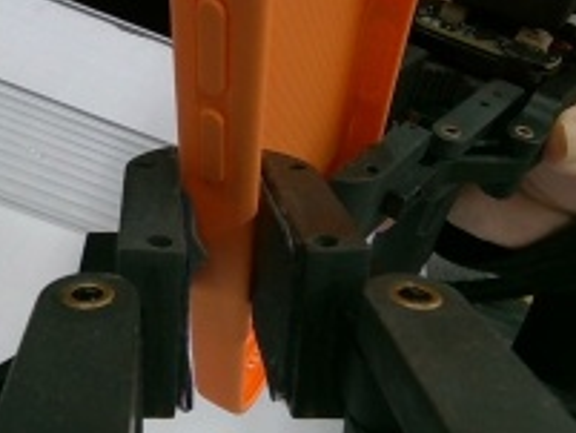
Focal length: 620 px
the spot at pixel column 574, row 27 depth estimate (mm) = 226
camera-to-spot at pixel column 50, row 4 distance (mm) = 471
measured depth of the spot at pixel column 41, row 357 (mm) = 59
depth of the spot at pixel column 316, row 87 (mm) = 140
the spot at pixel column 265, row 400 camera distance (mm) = 296
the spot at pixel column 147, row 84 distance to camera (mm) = 445
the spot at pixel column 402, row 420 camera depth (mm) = 64
